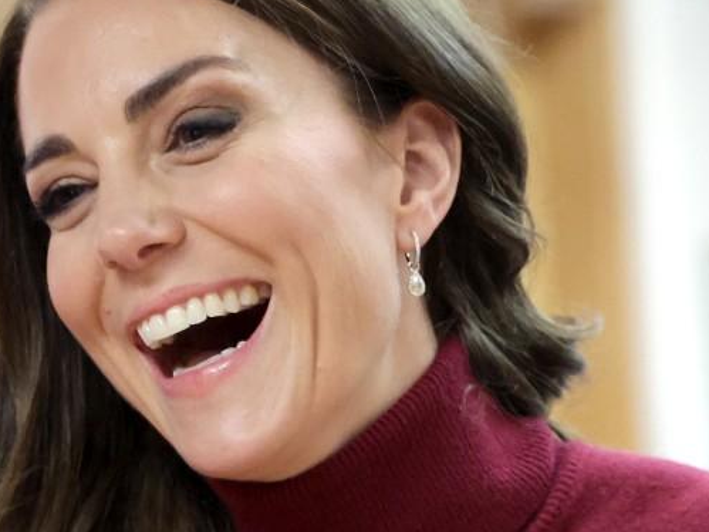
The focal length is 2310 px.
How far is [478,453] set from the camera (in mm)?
1337

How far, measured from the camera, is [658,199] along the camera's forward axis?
471cm

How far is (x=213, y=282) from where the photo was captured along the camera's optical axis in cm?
121

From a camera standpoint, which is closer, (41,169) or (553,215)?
(41,169)

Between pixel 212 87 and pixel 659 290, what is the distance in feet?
11.7

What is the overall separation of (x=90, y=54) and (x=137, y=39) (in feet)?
0.09

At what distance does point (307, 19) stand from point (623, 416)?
11.2 ft

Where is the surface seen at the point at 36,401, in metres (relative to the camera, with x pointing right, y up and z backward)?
(-0.20, -0.09, -1.46)

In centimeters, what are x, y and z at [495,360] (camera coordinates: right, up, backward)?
(8, -6, -139)

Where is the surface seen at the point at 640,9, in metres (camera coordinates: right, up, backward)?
(0.59, 0.53, -4.73)

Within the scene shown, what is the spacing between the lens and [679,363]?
4.79 meters

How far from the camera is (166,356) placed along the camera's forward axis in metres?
1.28

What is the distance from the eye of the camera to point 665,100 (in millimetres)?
4783

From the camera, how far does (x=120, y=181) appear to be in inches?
47.9

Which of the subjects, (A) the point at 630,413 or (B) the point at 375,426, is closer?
(B) the point at 375,426

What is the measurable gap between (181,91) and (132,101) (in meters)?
0.03

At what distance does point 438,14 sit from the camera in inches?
52.8

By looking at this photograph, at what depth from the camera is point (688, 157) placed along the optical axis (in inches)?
191

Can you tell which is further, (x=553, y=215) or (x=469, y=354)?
(x=553, y=215)

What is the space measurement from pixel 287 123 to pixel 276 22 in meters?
0.06

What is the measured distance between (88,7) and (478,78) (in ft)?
0.78
